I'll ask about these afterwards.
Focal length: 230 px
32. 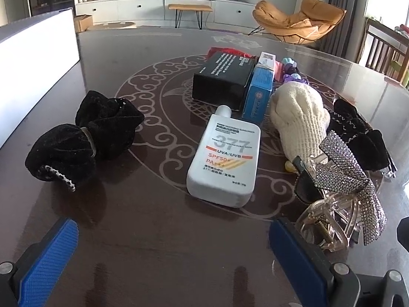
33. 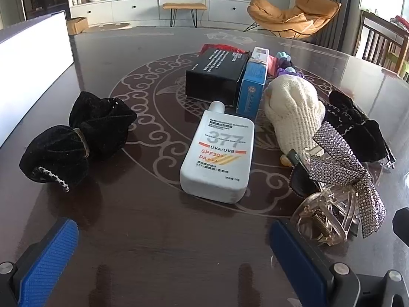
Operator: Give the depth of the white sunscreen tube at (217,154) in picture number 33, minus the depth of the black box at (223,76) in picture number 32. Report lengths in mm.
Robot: -69 mm
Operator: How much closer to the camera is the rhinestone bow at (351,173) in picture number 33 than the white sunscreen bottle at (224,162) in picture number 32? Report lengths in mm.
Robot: 56 mm
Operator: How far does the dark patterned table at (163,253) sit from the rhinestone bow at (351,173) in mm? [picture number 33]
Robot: 121 mm
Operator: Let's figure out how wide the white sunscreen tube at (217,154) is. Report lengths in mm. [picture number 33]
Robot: 47 mm
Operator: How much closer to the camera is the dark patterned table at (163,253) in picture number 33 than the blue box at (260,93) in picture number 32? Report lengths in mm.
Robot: 81 mm
